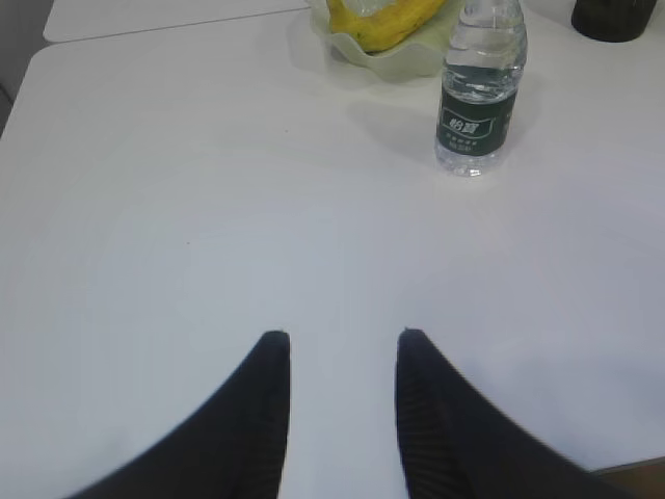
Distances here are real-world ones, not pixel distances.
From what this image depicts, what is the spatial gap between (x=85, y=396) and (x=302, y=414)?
0.497 ft

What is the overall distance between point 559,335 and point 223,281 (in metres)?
0.250

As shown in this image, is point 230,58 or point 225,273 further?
point 230,58

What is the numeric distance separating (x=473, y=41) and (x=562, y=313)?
0.203 meters

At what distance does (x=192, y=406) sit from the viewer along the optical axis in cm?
34.5

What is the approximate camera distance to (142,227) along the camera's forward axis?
0.444 m

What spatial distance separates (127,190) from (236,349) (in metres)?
0.202

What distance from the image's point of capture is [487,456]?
0.070 m

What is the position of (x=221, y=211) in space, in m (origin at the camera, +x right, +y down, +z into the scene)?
(-0.098, -0.019, 0.449)

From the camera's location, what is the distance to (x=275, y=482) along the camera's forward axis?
0.100 m

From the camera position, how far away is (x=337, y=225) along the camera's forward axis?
16.94 inches

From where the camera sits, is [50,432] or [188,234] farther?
[188,234]

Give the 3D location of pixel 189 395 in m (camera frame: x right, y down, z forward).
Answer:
(-0.098, 0.111, 0.350)

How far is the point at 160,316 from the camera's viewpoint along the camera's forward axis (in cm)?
38.8

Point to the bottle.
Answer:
(480, 92)

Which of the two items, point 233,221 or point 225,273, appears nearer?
point 225,273

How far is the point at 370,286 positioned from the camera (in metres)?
0.391

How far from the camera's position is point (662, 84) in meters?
0.513
